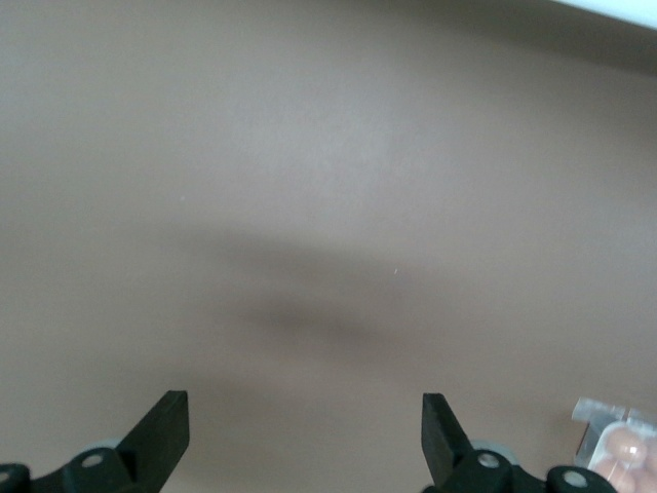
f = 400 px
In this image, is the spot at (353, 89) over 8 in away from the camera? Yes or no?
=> yes
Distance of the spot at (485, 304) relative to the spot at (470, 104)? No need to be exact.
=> Best guess: 10 in.
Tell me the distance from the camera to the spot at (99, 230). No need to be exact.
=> The camera is 19 in from the spot at (99, 230).
